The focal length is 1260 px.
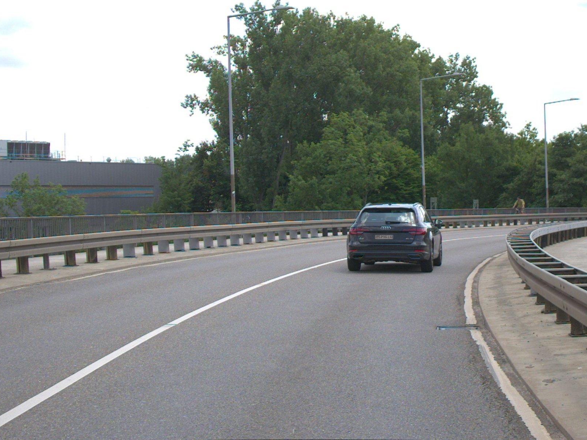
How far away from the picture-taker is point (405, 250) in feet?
81.3

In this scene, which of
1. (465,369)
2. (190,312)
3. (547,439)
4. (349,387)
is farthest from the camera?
(190,312)

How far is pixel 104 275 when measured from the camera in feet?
79.0

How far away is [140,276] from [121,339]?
10959 millimetres

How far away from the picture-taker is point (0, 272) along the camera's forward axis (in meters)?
22.0

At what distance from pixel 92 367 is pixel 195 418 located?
2.75 m

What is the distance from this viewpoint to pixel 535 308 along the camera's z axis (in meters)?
16.6

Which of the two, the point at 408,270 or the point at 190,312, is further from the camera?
the point at 408,270

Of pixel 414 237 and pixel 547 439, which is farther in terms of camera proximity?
pixel 414 237

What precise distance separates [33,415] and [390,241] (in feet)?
54.1

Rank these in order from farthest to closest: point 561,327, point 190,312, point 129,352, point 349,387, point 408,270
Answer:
point 408,270 > point 190,312 > point 561,327 > point 129,352 > point 349,387

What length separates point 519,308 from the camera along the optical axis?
16738 millimetres

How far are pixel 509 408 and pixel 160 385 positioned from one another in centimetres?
290

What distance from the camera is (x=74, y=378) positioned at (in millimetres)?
10686

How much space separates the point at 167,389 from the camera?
1011 cm

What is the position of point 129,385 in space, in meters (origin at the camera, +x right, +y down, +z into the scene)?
(-1.33, 1.34, 10.24)

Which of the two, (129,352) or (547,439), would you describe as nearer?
(547,439)

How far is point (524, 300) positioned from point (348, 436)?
1011 cm

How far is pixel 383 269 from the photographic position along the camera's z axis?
26873 millimetres

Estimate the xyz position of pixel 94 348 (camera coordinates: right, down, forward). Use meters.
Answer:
(-2.01, 1.29, 12.74)

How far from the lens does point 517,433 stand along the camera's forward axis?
27.2 ft

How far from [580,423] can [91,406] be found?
3.52m

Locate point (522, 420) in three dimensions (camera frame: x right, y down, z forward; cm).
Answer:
(160, 139, 874)
